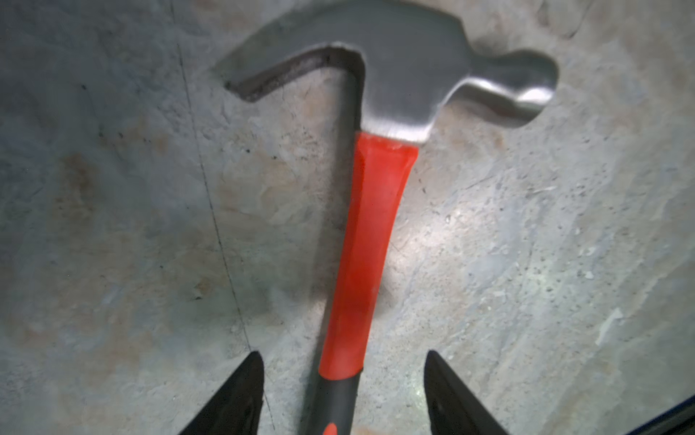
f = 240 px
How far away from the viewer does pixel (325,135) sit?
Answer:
roughly 99 mm
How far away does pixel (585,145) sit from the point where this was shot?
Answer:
roughly 108 mm
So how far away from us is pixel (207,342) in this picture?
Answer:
roughly 118 mm
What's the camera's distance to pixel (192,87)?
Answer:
roughly 92 mm
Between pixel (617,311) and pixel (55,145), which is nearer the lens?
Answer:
pixel (55,145)
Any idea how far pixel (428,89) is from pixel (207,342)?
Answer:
roughly 139 mm
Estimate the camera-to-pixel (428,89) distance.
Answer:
roughly 80 mm
